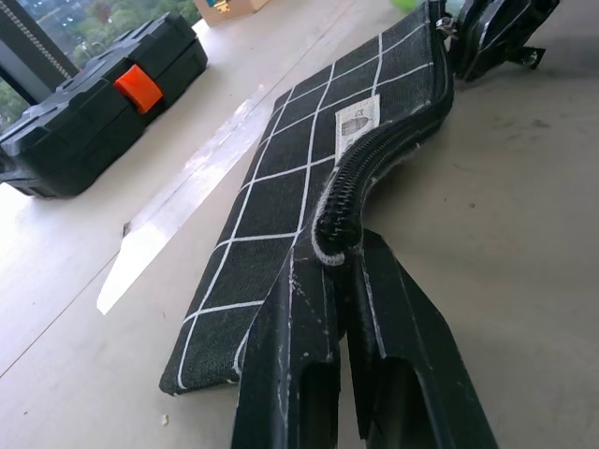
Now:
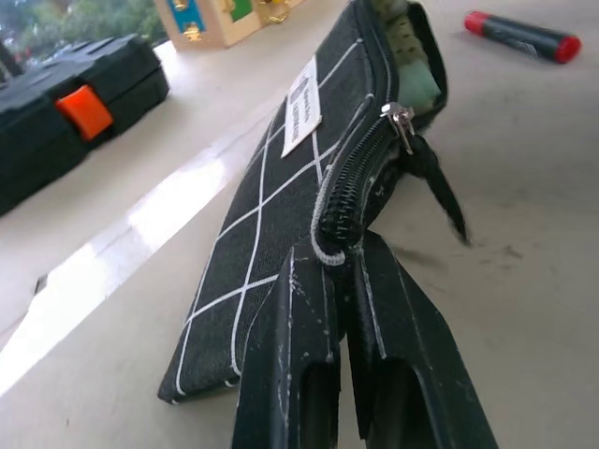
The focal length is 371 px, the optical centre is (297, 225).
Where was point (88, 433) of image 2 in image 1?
[179, 316]
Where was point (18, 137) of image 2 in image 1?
[89, 117]
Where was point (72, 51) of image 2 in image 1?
[120, 40]
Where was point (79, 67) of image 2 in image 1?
[127, 50]
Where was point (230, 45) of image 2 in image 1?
[258, 8]
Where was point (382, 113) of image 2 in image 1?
moved
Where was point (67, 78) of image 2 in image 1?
[119, 60]
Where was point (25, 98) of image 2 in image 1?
[90, 84]
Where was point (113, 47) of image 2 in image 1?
[153, 26]
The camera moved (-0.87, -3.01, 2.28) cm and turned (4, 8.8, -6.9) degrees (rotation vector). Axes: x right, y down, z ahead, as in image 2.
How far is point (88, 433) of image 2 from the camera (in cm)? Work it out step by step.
Same point in image 1: (179, 316)
Lens distortion: small
Corrected for the turn = (179, 316) rotated by (-4, -8.8, 6.9) degrees = (97, 331)
Disparity in y = 331 - 433 = -102 px
Pixels from centre = 331 - 225 = 106 px
Depth = (focal length * move down - pixels from centre * move ahead) / disparity = (371 * (-3.01) - 106 * 2.28) / (-102) = (-1116.71 - 241.68) / (-102) = -1358.39 / (-102) = 13.3 cm
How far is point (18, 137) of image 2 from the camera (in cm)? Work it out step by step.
Same point in image 1: (89, 117)
Lens distortion: small
Corrected for the turn = (89, 117) rotated by (-4, -8.8, 6.9) degrees = (27, 105)
Disparity in y = 105 - 137 = -32 px
Pixels from centre = 105 - 225 = -120 px
Depth = (focal length * move down - pixels from centre * move ahead) / disparity = (371 * (-3.01) - (-120) * 2.28) / (-32) = (-1116.71 - (-273.6)) / (-32) = -843.11 / (-32) = 26.3 cm
